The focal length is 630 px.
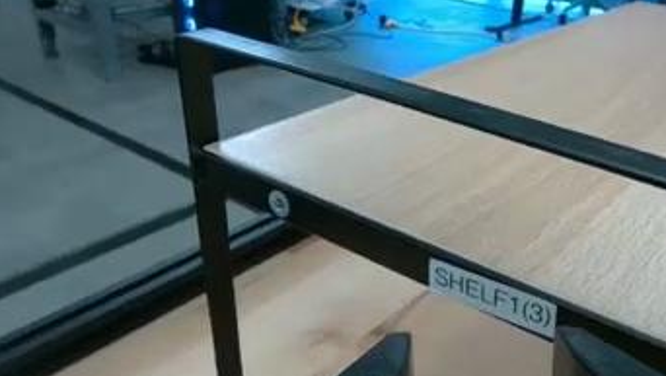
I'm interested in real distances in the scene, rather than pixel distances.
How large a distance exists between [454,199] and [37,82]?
127.55 inches

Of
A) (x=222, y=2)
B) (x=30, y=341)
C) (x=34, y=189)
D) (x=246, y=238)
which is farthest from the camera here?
(x=222, y=2)

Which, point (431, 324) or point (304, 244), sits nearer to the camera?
point (431, 324)

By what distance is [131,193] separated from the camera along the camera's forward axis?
221.6cm

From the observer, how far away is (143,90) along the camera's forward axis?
3019 millimetres

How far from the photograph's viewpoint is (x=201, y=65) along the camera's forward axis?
0.174 m

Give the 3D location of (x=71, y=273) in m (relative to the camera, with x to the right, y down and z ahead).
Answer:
(-0.701, 0.237, 1.802)

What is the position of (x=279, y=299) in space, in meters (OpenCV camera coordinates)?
(-0.030, 0.065, 0.370)

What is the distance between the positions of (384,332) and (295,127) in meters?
0.175

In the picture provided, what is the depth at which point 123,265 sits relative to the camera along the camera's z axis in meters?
1.834

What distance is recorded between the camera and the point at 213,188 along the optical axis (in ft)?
0.601

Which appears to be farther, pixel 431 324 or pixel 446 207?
pixel 431 324

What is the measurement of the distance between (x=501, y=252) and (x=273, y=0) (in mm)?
3138

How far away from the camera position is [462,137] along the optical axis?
0.201m

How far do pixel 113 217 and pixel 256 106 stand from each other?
89.8 cm

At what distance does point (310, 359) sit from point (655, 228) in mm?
209

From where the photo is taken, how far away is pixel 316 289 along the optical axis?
1.242 feet

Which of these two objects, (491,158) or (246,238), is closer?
(491,158)

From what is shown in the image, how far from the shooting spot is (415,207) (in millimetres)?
159

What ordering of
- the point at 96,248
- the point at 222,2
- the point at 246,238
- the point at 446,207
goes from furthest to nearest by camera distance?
the point at 222,2 > the point at 96,248 > the point at 246,238 > the point at 446,207

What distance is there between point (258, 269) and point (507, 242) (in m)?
0.268

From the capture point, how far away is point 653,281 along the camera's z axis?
0.132 m

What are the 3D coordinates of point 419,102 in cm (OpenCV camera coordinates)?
(1.9, -1.8, 13.5)
